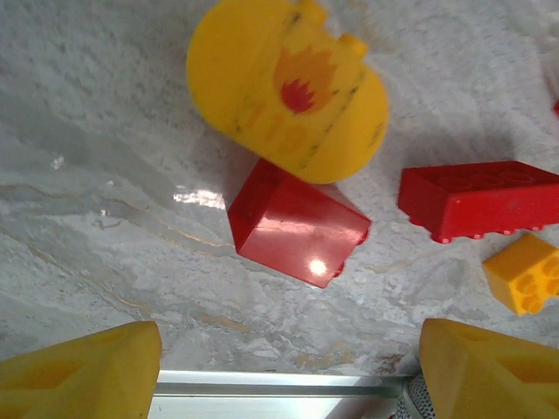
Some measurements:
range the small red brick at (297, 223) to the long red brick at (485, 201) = 7.5 cm
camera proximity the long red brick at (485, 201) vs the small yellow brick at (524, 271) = the long red brick
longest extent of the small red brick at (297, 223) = 4.9 cm
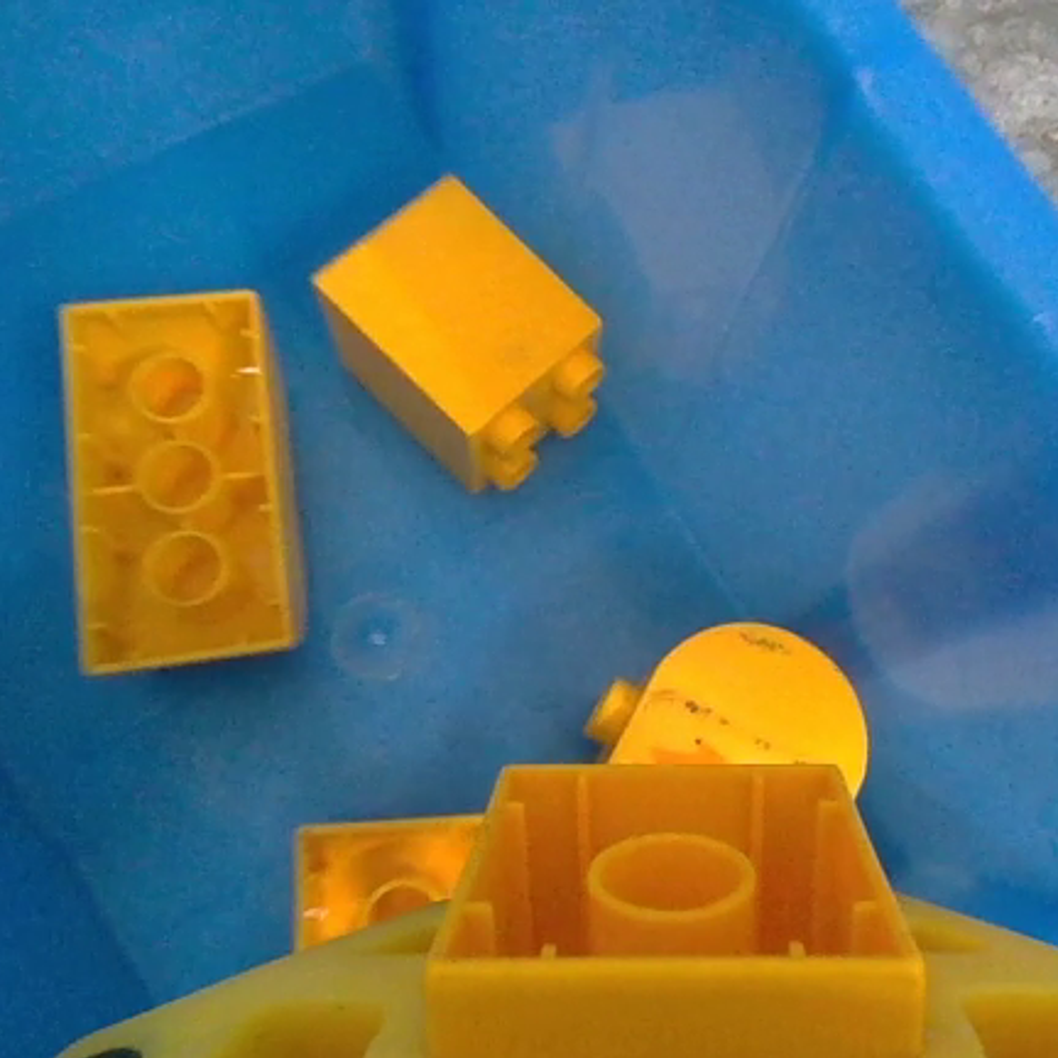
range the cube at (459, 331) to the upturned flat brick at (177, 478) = 5.4 cm
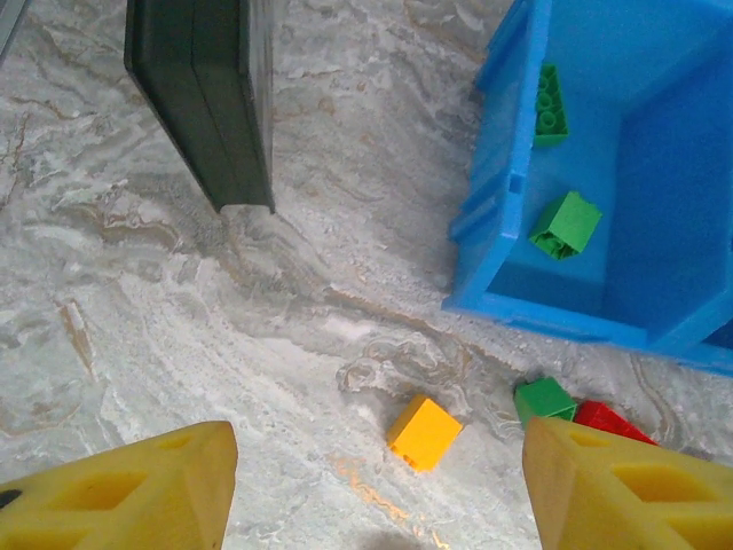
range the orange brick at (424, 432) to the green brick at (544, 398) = 9.6 cm
